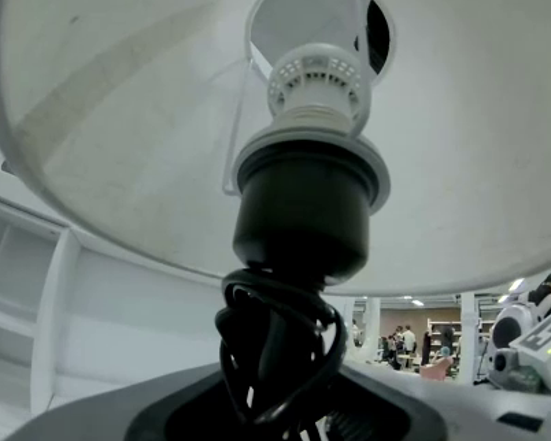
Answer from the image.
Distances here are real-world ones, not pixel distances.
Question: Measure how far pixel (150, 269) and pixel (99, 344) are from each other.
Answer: 32.2 centimeters.

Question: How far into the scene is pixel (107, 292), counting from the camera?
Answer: 57.0 centimeters.

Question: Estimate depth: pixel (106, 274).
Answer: 58.5 centimeters.

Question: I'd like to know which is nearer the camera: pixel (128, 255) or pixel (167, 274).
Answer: Pixel (128, 255).

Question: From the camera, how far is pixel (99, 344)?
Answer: 49.2 centimeters.

